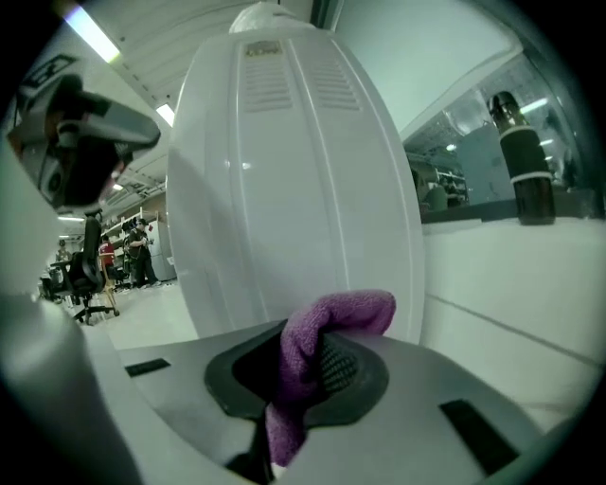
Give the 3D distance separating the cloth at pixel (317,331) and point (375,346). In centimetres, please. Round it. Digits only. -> 3
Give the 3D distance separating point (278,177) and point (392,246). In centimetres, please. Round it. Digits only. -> 13
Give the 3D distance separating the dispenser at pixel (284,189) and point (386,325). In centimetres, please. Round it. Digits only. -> 14
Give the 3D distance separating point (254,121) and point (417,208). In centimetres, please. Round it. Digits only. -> 20
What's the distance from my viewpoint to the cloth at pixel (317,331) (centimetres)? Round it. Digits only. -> 8
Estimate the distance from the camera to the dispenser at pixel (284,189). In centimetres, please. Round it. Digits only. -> 12
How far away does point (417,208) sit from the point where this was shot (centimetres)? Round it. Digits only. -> 14
